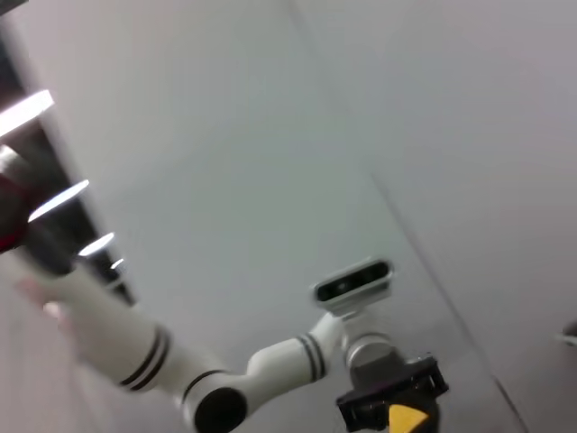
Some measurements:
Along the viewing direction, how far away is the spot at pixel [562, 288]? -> 31.1 inches
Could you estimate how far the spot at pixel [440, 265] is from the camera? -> 31.7 inches
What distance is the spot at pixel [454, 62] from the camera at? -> 32.6 inches
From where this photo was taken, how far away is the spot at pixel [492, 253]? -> 31.6 inches
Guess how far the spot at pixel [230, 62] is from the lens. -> 33.9 inches
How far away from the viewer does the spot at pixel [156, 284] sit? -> 33.1 inches
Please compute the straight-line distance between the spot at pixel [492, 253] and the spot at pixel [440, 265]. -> 3.0 inches
